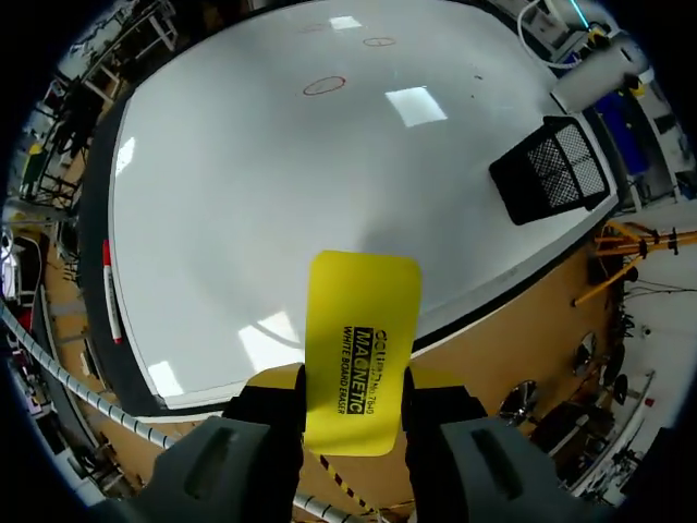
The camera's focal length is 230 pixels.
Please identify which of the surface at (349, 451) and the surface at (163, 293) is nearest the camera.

surface at (349, 451)

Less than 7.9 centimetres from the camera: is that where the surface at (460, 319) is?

nope

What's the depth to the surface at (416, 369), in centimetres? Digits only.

10.3

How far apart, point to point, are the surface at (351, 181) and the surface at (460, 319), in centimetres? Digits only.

15.8

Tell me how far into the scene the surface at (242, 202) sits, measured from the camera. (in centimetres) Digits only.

18.7

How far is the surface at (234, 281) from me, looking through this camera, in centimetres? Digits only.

18.5

